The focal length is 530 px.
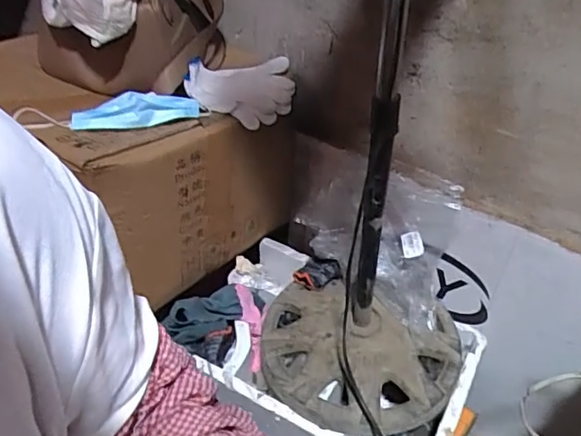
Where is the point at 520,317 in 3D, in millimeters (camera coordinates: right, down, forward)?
(345, 150, 802)

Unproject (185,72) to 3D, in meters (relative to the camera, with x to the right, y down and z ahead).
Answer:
(-0.157, -0.216, 0.795)

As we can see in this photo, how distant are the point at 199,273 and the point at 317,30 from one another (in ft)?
1.362

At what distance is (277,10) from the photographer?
0.821 meters

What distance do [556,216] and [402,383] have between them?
30.0cm

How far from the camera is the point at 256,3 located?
0.840m

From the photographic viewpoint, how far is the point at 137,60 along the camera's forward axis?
78.3cm

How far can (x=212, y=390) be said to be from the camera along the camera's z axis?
14.08 inches

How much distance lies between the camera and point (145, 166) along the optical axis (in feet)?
2.216

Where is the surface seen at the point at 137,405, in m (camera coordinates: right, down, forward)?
(-0.091, 0.111, 0.317)

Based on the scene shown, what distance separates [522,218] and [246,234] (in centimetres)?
42.7

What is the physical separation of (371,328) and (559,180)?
0.315m

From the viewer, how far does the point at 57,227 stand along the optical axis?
0.238 meters

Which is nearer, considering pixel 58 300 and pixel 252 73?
pixel 58 300

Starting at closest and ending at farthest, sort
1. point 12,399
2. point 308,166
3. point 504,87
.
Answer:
point 12,399 < point 504,87 < point 308,166

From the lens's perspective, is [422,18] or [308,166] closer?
[422,18]

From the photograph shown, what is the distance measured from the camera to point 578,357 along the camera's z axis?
2.531 ft

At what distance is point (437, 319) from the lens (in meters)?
0.790

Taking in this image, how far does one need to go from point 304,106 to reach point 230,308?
1.133 ft

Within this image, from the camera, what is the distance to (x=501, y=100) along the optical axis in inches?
26.28

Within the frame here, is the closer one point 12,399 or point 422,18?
point 12,399

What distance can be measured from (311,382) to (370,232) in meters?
0.227

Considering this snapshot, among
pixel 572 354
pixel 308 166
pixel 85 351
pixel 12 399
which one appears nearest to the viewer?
pixel 12 399
